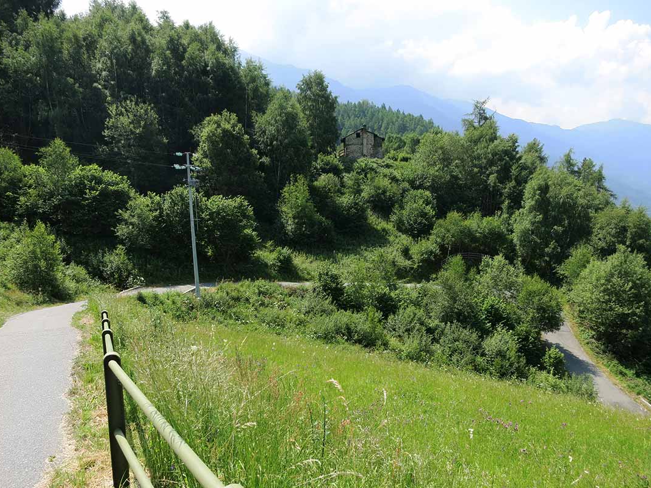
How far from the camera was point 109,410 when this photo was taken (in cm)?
235

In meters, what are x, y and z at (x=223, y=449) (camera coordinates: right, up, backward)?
(-0.75, -1.50, -2.48)

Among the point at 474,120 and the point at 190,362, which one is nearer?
the point at 190,362

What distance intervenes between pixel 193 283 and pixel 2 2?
51156 millimetres

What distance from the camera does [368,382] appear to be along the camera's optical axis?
8393 millimetres

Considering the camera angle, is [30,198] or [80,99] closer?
[30,198]

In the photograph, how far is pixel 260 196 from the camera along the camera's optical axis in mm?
42166

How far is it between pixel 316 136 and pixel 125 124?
28.8 metres

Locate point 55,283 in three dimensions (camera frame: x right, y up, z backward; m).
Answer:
(-15.73, -2.31, -19.64)

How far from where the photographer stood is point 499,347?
1979 centimetres

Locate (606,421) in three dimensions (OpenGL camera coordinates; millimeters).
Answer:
(6772, -4268, -8335)

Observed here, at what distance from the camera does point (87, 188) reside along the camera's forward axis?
29.3 m

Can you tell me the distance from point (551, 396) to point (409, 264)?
28.2 meters

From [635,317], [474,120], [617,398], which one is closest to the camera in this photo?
[617,398]

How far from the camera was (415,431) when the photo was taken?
5.64 metres

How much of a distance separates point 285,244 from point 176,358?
35.6 meters

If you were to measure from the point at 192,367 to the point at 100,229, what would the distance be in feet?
106

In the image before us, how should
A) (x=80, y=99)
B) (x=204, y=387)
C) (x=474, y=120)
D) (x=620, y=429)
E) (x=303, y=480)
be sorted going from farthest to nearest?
(x=474, y=120)
(x=80, y=99)
(x=620, y=429)
(x=204, y=387)
(x=303, y=480)

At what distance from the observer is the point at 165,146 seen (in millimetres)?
41312

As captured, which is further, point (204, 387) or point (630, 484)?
point (630, 484)

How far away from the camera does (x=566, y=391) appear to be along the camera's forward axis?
1574 centimetres

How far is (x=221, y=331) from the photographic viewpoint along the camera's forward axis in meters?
13.8

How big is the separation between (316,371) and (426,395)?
2693 mm
